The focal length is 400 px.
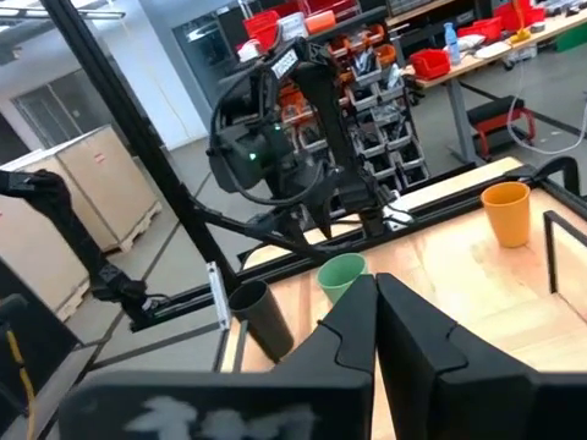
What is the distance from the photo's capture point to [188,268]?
316.9 centimetres

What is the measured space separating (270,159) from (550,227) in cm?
37.4

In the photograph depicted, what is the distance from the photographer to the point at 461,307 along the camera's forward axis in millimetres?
622

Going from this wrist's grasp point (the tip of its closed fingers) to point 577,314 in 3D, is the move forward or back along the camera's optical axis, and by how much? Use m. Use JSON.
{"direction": "forward", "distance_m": 0.364}

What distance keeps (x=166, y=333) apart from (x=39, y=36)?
12.676 feet

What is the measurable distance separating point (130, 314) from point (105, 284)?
0.111 m

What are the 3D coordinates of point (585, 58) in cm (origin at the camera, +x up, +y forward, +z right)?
(159.5, 357.8, 285.7)

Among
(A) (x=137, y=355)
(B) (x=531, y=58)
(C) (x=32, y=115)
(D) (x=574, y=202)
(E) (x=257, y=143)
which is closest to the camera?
(E) (x=257, y=143)

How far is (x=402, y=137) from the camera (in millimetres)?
2361

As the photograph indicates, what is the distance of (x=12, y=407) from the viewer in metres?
2.285

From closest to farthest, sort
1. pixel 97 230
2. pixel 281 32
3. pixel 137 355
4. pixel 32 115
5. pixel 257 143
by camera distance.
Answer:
pixel 257 143 < pixel 281 32 < pixel 137 355 < pixel 97 230 < pixel 32 115

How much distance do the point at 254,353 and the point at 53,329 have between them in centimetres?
248.0

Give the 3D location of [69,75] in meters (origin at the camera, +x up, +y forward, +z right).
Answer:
(1.627, 4.690, -2.503)

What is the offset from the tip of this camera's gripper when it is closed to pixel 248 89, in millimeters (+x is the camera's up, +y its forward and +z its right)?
(190, 422, -79)

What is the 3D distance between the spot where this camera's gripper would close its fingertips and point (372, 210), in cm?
76.9

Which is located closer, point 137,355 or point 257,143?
point 257,143

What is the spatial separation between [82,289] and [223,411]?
3930 millimetres

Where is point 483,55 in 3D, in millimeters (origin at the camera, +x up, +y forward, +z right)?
(952, 2177, 1098)

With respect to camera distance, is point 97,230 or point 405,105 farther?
point 97,230

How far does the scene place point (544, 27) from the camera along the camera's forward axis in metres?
2.170

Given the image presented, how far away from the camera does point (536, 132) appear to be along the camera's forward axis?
2745 mm

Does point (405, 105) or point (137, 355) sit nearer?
point (405, 105)

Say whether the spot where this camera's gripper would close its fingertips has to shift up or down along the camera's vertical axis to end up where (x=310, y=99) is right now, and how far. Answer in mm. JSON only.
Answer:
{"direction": "up", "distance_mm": 246}

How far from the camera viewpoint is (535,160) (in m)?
2.438

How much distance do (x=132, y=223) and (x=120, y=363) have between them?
1.958 m

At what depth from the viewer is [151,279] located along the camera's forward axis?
3276 mm

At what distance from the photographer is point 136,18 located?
4.990 metres
